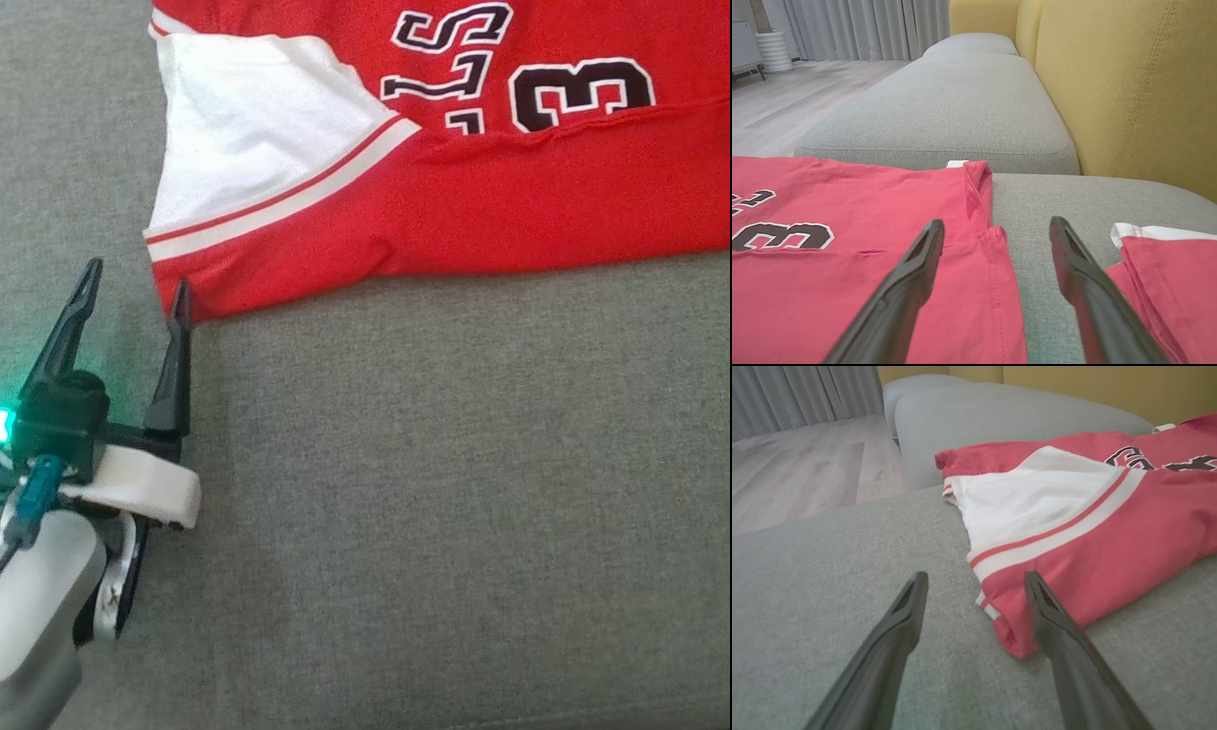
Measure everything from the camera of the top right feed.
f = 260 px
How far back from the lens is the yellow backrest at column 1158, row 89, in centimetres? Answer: Roughly 35.1 centimetres.
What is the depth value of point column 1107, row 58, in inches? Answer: Point column 1107, row 58 sits about 17.1 inches away.
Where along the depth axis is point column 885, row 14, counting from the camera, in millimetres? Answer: Its depth is about 3140 millimetres.
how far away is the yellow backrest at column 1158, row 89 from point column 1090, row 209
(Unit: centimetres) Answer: That's roughly 23.0 centimetres.
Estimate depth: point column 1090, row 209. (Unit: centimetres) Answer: 25.2 centimetres, roughly.
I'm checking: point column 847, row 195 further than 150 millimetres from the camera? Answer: Yep.
